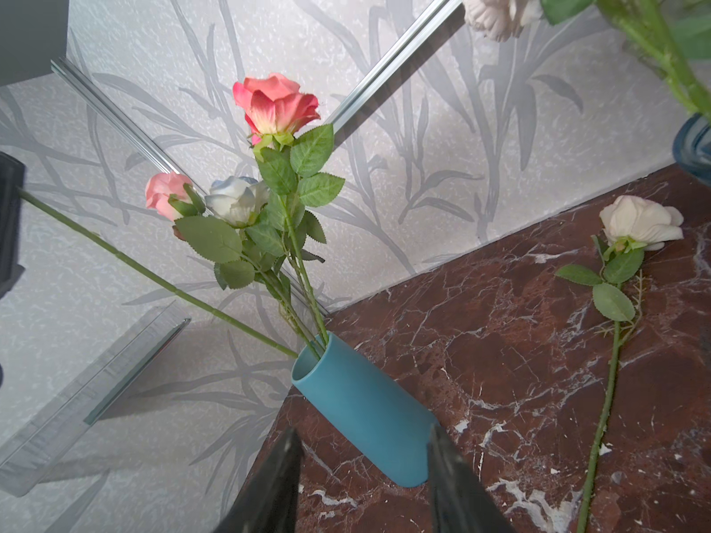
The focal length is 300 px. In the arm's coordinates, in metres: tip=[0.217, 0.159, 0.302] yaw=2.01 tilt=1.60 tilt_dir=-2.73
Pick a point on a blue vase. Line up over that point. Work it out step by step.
Blue vase: pixel (368, 407)
Where the gripper would land: below the image
Gap right in the image ≈ -0.122 m
Gap up in the image ≈ 0.192 m
Image right, in the arm's axes = (cos(yaw), sin(yaw)) = (cos(2.01), sin(2.01)) = (-0.425, 0.905)
Image up, in the arm's axes = (-sin(yaw), cos(yaw)) = (-0.905, -0.425)
Move = gap right × image right + gap up × image up = -0.122 × (-0.425, 0.905) + 0.192 × (-0.905, -0.425) = (-0.122, -0.192) m
New position = tip + move = (0.217, 0.159) + (-0.122, -0.192) = (0.095, -0.033) m
Distance to move = √((-0.122)² + (-0.192)²) = 0.227 m
Lined up before moving (within 0.02 m)? 0.227 ≥ 0.02, so no
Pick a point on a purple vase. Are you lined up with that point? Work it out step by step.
Purple vase: pixel (706, 161)
Where the gripper would land: below the image
Gap right in the image ≈ 0.193 m
Gap up in the image ≈ 0.110 m
Image right, in the arm's axes = (cos(yaw), sin(yaw)) = (cos(2.01), sin(2.01)) = (-0.425, 0.905)
Image up, in the arm's axes = (-sin(yaw), cos(yaw)) = (-0.905, -0.425)
Move = gap right × image right + gap up × image up = 0.193 × (-0.425, 0.905) + 0.110 × (-0.905, -0.425) = (-0.182, 0.128) m
New position = tip + move = (0.217, 0.159) + (-0.182, 0.128) = (0.035, 0.287) m
Distance to move = √((-0.182)² + 0.128²) = 0.223 m
Lined up (within 0.02 m)? 0.223 ≥ 0.02, so no
